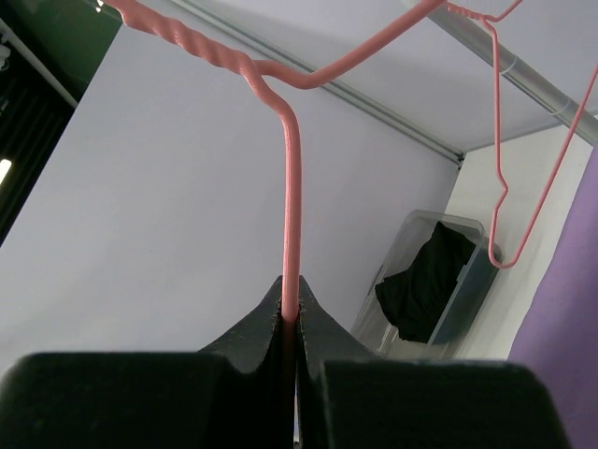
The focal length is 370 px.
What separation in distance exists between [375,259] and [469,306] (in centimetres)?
32.3

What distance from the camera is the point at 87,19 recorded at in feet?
6.951

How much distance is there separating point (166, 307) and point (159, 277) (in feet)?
0.244

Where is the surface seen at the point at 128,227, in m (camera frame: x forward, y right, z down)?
(0.857, -0.401, 0.000)

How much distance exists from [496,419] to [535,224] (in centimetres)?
78.1

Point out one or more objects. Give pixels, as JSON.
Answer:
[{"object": "pink hanger", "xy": [292, 187]}]

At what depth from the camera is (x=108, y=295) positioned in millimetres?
846

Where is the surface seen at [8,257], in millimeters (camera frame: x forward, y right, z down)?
(800, -642, 67)

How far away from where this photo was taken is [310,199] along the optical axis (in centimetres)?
96.2

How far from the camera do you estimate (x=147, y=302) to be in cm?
86.6

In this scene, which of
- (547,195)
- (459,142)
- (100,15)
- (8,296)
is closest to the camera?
(547,195)

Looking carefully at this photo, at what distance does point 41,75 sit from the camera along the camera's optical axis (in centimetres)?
246.4

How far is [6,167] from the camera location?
2.587 metres

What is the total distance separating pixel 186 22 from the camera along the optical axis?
894 mm

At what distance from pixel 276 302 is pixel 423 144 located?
1022 millimetres

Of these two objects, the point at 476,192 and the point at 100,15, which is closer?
the point at 476,192

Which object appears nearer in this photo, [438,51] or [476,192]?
[438,51]

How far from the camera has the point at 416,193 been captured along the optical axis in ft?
3.399
